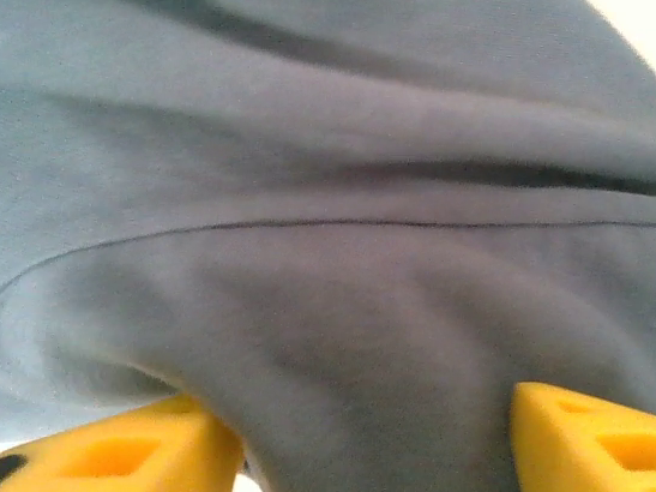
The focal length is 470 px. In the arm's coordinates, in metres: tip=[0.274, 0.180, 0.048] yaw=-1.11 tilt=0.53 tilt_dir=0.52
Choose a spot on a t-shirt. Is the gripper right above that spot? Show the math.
T-shirt: pixel (353, 175)
Going straight down, the gripper lands at: (379, 406)
Offset right in the image ≈ -0.006 m
Offset up in the image ≈ 0.047 m
Image right, in the arm's axes = (cos(yaw), sin(yaw)) = (cos(-1.11), sin(-1.11)) = (0.445, -0.896)
Image up, in the arm's axes = (-sin(yaw), cos(yaw)) = (0.896, 0.445)
Move = offset right × image right + offset up × image up = -0.006 × (0.445, -0.896) + 0.047 × (0.896, 0.445) = (0.039, 0.026) m
New position = tip + move = (0.274, 0.180) + (0.039, 0.026) = (0.313, 0.206) m
Distance to move = √(0.039² + 0.026²) = 0.047 m
Lined up (within 0.02 m)? 0.047 ≥ 0.02, so no
